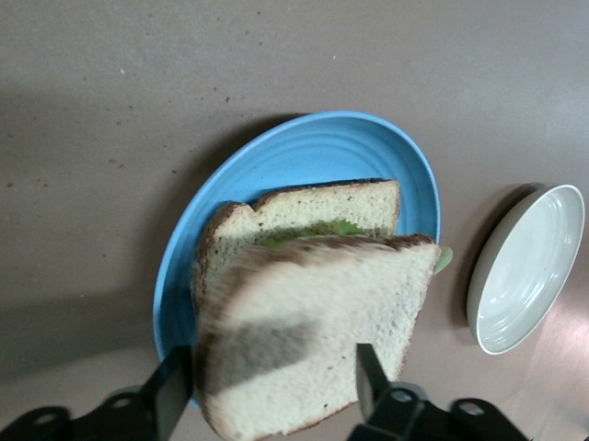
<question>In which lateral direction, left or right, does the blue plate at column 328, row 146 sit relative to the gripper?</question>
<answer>right</answer>
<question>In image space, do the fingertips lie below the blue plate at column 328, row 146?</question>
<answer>yes</answer>
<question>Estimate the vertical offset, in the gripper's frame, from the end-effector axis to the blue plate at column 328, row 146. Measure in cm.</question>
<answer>10.3 cm up</answer>
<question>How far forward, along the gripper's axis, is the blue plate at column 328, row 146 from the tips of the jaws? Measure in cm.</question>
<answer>5.1 cm</answer>
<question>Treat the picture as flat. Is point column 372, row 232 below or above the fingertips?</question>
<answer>above</answer>
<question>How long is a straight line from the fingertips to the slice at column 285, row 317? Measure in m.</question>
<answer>0.023 m</answer>
